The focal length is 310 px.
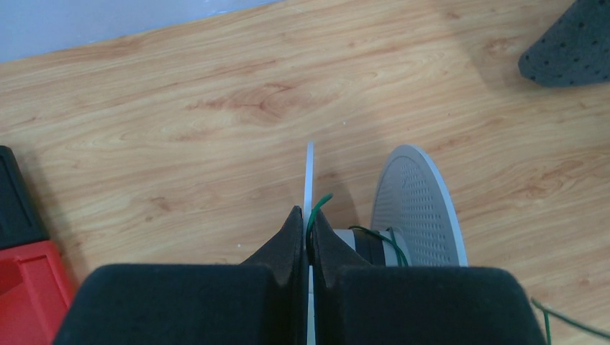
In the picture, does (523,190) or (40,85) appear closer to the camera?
(523,190)

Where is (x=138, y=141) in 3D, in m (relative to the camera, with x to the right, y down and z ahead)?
(-0.200, -0.040, 0.359)

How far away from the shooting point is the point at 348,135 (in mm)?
362

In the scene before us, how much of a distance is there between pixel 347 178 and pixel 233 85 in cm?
18.1

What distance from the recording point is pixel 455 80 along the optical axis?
38.6 cm

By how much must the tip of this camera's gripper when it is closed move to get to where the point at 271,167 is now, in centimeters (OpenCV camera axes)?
(-4.3, -2.8, 20.1)

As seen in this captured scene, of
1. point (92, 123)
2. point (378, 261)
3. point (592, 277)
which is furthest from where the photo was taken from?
point (92, 123)

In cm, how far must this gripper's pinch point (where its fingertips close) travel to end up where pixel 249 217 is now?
19.6

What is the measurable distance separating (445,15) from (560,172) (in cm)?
24.7

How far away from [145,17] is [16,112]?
0.630 feet

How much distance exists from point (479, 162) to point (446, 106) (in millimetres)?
78

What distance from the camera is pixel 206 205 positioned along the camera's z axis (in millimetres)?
336

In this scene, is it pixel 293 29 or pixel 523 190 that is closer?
pixel 523 190

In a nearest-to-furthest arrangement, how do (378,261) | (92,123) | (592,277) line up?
1. (378,261)
2. (592,277)
3. (92,123)

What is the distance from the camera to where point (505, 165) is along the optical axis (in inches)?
13.82

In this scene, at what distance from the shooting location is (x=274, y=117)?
36.9 centimetres

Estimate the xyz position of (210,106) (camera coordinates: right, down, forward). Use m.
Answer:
(-0.121, -0.083, 0.373)

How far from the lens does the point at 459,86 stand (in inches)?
15.11

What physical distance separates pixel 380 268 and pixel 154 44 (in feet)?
1.511

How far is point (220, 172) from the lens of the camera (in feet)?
1.141

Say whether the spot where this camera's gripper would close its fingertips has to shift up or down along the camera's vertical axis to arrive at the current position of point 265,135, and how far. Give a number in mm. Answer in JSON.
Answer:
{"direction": "up", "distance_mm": 65}

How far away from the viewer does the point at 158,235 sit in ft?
1.070

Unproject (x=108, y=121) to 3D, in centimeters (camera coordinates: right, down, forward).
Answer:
(-24.2, -6.5, 36.7)

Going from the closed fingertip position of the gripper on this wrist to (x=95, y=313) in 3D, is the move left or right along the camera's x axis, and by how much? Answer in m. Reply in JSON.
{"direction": "left", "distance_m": 0.021}

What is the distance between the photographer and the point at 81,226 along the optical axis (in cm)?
32.8

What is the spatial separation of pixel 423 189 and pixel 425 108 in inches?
9.43
